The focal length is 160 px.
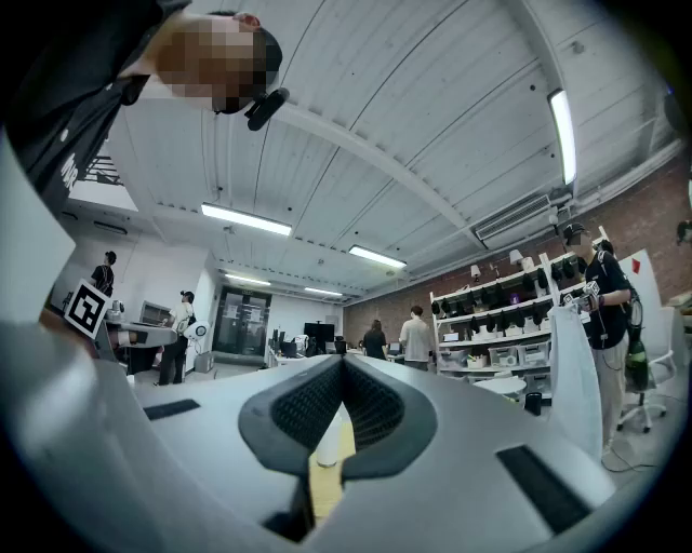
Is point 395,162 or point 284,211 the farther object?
point 284,211

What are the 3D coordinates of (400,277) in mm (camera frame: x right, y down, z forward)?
(1489, 71, 4184)

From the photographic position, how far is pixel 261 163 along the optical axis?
1.56 meters

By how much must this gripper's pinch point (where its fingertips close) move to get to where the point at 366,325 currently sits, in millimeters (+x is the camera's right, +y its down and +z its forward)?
(760, 1711, 5348)

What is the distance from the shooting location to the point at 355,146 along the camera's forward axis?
127.3 centimetres

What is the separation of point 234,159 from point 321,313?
553.3 centimetres

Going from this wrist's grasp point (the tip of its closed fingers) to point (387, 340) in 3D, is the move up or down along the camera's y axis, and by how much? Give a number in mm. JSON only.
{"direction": "down", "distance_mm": 1863}

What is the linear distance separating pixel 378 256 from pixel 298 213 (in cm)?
147.6

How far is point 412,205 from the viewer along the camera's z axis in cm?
214.6

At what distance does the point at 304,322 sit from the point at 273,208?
4471mm

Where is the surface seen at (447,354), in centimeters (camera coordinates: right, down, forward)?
(171.7, 134.4, 231.1)

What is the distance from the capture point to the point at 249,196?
2.00m

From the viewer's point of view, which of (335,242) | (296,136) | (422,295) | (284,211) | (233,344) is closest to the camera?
(296,136)

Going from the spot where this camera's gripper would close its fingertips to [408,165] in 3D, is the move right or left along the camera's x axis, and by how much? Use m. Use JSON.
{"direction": "right", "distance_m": 0.727}

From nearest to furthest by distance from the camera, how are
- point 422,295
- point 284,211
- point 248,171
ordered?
1. point 248,171
2. point 284,211
3. point 422,295

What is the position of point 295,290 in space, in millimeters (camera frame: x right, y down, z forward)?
(-1614, 524, 5340)

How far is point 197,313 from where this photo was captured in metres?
3.03

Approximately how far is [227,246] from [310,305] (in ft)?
11.85

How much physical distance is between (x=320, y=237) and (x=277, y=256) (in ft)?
4.53

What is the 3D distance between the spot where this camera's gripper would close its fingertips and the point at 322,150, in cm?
192.9

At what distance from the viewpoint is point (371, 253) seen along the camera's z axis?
2.67m

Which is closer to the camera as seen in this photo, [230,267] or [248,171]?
[248,171]

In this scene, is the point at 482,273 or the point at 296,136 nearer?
the point at 296,136

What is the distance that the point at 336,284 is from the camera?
17.764 feet

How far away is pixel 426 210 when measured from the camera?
7.189 feet

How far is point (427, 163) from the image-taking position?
152.0 cm

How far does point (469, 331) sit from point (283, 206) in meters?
3.67
